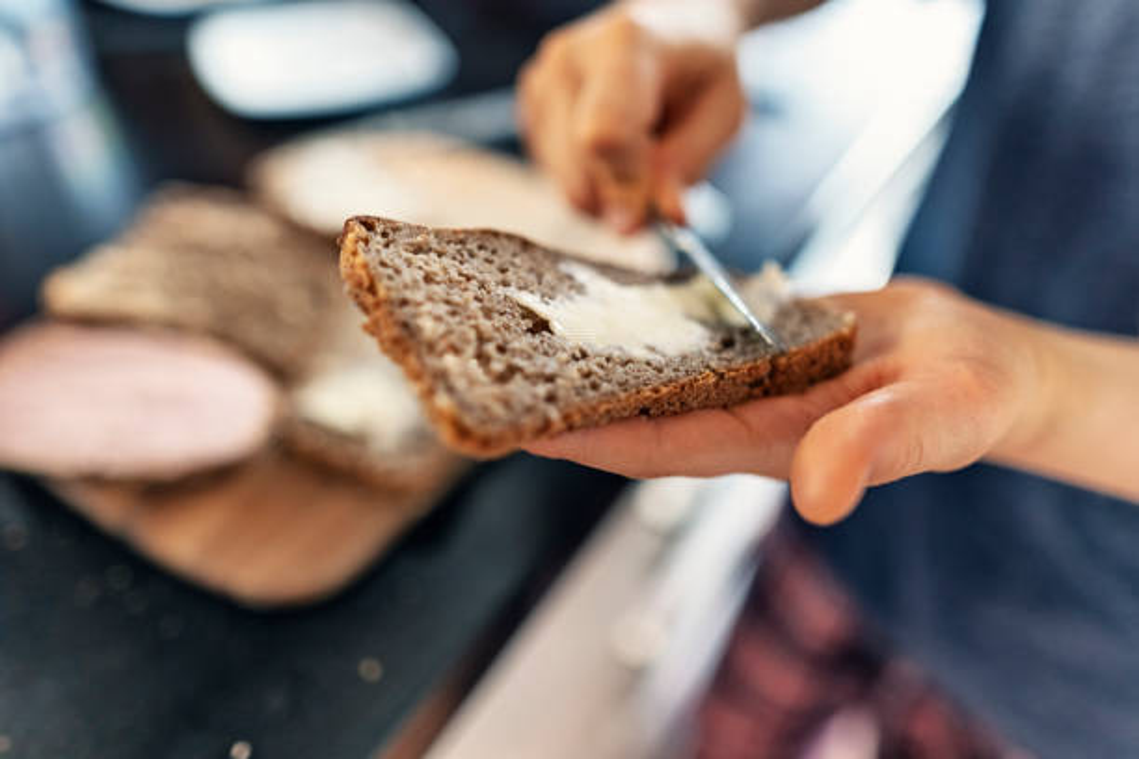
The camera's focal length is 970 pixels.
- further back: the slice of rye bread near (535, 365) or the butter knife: The butter knife.
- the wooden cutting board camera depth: 13.8 inches.
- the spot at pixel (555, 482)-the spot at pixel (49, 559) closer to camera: The spot at pixel (49, 559).
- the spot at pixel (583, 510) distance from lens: 14.7 inches.
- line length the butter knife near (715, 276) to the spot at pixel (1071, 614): 7.7 inches.
